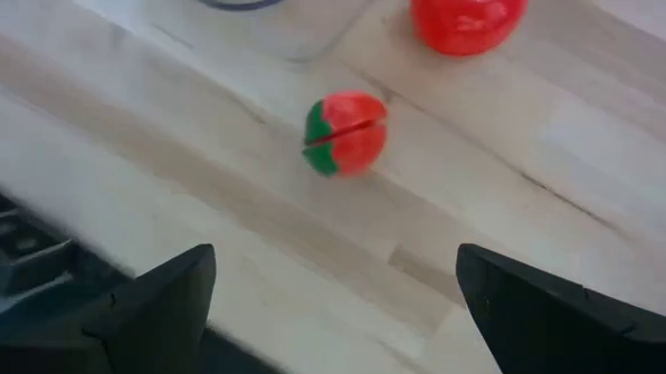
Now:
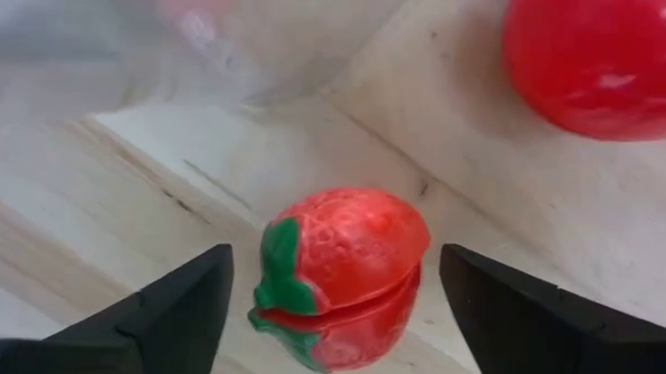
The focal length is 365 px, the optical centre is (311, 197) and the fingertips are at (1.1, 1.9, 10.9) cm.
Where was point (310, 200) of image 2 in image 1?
[327, 97]
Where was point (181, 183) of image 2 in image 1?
[262, 111]
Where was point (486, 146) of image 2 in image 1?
[417, 73]
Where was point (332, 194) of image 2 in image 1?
[336, 93]
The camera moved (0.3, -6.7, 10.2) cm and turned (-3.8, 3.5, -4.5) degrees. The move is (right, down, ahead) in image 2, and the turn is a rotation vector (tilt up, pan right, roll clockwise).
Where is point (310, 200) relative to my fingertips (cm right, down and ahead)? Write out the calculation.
Same point in image 1: (327, 97)
Lens distortion: small
With the camera's turn undone = (327, 97) rotated by (3.8, -3.5, 4.5) degrees = (314, 71)
Disparity in y = 71 - 200 = -129 px
Pixels from centre = 71 - 197 = -126 px
Depth = (focal length · move down - pixels from centre · move ahead) / disparity = (365 · (-6.7) - (-126) · 10.2) / (-129) = (-2445.5 - (-1285.2)) / (-129) = -1160.3 / (-129) = 9.0 cm
Right of the camera = (x - centre x) · depth / focal length = (310 - 311) · 9.0 / 365 = 0.0 cm
Down from the camera = (y - centre y) · depth / focal length = (200 - 197) · 9.0 / 365 = 0.1 cm
From the fingertips = (right, down, depth) - fingertips = (0.0, 0.1, 9.0) - (1.1, 1.9, 10.9) = (-1.1, -1.8, -1.9) cm
Is that point where the fingertips would close? no
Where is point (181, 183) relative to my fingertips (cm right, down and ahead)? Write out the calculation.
Same point in image 1: (262, 111)
Lens distortion: small
With the camera's turn undone = (262, 111) rotated by (3.8, -3.5, 4.5) degrees = (246, 79)
Disparity in y = 79 - 183 = -104 px
Pixels from centre = 79 - 197 = -118 px
Depth = (focal length · move down - pixels from centre · move ahead) / disparity = (365 · (-6.7) - (-118) · 10.2) / (-104) = (-2445.5 - (-1203.6)) / (-104) = -1241.9 / (-104) = 11.9 cm
Right of the camera = (x - centre x) · depth / focal length = (181 - 311) · 11.9 / 365 = -4.2 cm
Down from the camera = (y - centre y) · depth / focal length = (183 - 197) · 11.9 / 365 = -0.5 cm
From the fingertips = (right, down, depth) - fingertips = (-4.2, -0.5, 11.9) - (1.1, 1.9, 10.9) = (-5.3, -2.4, 1.0) cm
Is that point where the fingertips would close? no
